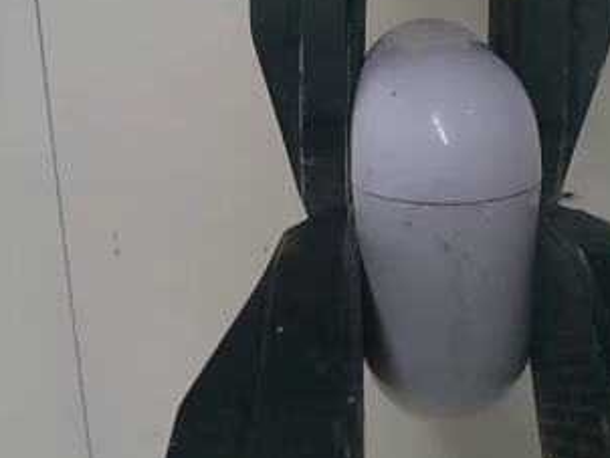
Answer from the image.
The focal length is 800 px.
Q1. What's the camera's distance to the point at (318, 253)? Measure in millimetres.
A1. 77 mm

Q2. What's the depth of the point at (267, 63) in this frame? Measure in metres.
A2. 0.103 m

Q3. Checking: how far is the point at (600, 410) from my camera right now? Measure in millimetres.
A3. 66 mm

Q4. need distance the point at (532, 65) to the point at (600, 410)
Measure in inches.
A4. 2.0 in

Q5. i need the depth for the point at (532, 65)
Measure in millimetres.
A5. 101 mm

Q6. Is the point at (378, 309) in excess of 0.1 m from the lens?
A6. No

